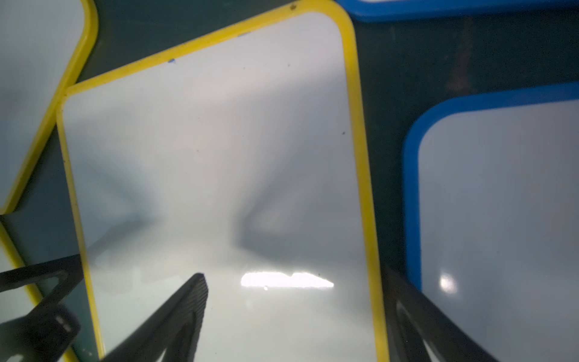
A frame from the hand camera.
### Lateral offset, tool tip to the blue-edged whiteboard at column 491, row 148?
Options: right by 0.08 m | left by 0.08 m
right by 0.08 m

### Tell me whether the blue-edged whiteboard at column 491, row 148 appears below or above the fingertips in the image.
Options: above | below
above

